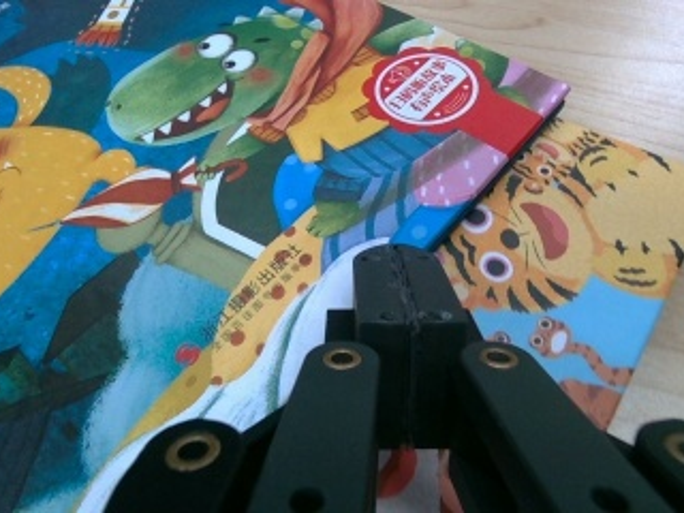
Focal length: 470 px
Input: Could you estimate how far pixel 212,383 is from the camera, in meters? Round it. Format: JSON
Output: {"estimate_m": 0.10}
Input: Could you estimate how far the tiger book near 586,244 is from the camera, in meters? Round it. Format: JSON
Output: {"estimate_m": 0.11}
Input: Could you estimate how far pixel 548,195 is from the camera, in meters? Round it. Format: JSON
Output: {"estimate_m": 0.12}
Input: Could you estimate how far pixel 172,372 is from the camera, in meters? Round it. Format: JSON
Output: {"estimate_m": 0.10}
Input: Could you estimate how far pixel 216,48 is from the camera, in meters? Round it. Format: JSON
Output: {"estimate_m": 0.16}
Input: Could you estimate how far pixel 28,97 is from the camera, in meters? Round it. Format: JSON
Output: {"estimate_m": 0.16}
